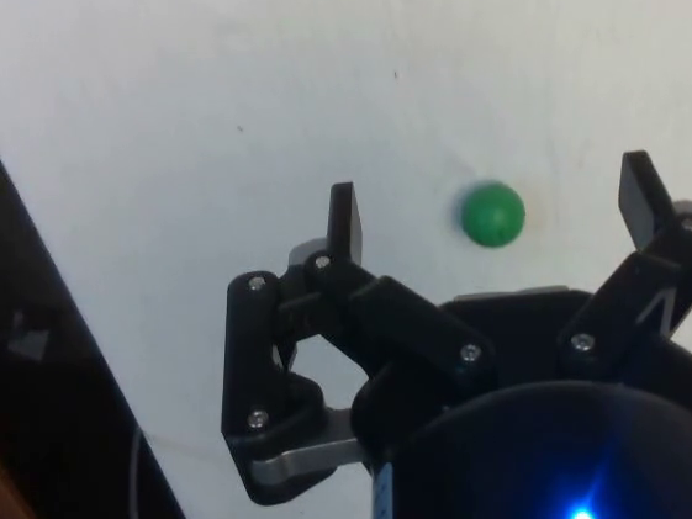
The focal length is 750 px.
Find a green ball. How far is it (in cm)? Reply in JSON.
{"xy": [494, 215], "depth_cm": 49.2}
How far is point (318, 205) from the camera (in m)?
0.540
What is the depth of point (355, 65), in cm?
47.8
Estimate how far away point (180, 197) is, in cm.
54.6
